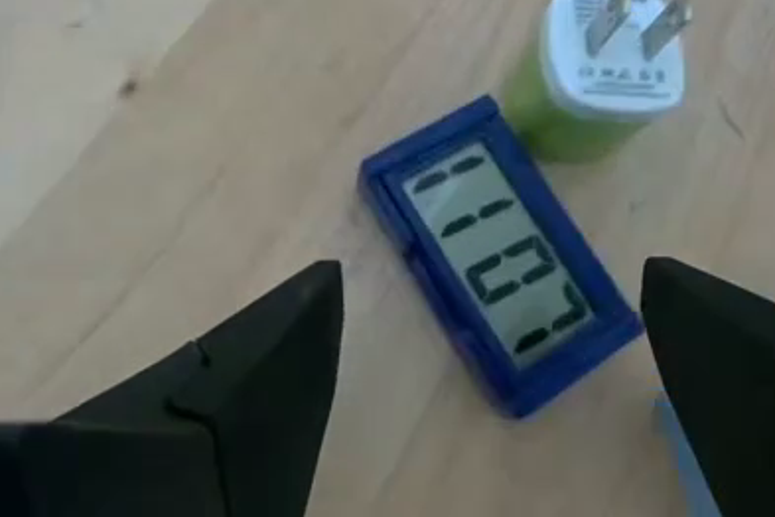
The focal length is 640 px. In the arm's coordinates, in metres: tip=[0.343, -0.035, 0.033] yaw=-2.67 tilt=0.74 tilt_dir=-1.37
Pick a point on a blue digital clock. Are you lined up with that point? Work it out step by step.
Blue digital clock: pixel (499, 255)
Where the gripper would land, going straight down: (452, 301)
Gap right in the image: about 0.009 m
Gap up in the image: about 0.010 m
Image right, in the arm's axes = (cos(yaw), sin(yaw)) = (cos(-2.67), sin(-2.67)) = (-0.891, -0.454)
Image up, in the arm's axes = (-sin(yaw), cos(yaw)) = (0.454, -0.891)
Move = gap right * image right + gap up * image up = 0.009 * (-0.891, -0.454) + 0.010 * (0.454, -0.891) = (-0.003, -0.013) m
Target = tip + move = (0.343, -0.035) + (-0.003, -0.013) = (0.340, -0.048) m
Length of the move = sqrt((-0.003)^2 + (-0.013)^2) = 0.013 m
Lined up (within 0.02 m)? 0.013 < 0.02, so yes
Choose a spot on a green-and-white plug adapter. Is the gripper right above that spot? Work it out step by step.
Green-and-white plug adapter: pixel (604, 73)
Where the gripper would land, going straight down: (452, 301)
Gap right in the image: about 0.025 m
Gap up in the image: about 0.042 m
Image right, in the arm's axes = (cos(yaw), sin(yaw)) = (cos(-2.67), sin(-2.67)) = (-0.891, -0.454)
Image up, in the arm's axes = (-sin(yaw), cos(yaw)) = (0.454, -0.891)
Move = gap right * image right + gap up * image up = 0.025 * (-0.891, -0.454) + 0.042 * (0.454, -0.891) = (-0.003, -0.049) m
Target = tip + move = (0.343, -0.035) + (-0.003, -0.049) = (0.340, -0.084) m
Length of the move = sqrt((-0.003)^2 + (-0.049)^2) = 0.049 m
Lined up (within 0.02 m)? 0.049 >= 0.02, so no
